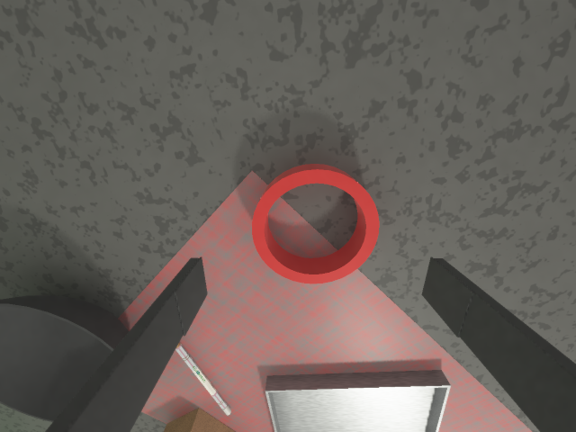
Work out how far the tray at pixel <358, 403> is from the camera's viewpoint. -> 277 mm
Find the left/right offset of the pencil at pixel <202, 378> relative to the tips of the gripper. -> left: 115 mm
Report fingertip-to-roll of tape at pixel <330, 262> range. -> 97 mm
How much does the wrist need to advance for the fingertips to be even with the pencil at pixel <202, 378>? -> 101 mm
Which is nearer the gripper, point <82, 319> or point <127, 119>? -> point <127, 119>
